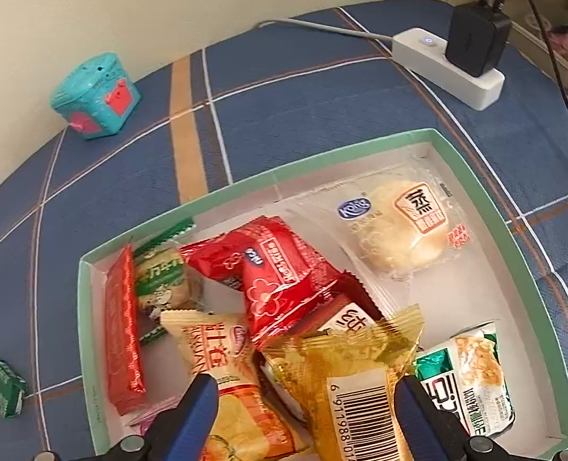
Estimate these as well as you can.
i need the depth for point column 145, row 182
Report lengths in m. 0.286 m.
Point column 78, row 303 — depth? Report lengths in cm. 20.7 cm.
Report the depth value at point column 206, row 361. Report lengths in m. 0.149 m.
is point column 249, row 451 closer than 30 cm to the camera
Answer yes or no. Yes.
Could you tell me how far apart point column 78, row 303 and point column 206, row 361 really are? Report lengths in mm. 132 mm.
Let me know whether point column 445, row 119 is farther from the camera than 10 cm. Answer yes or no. Yes.
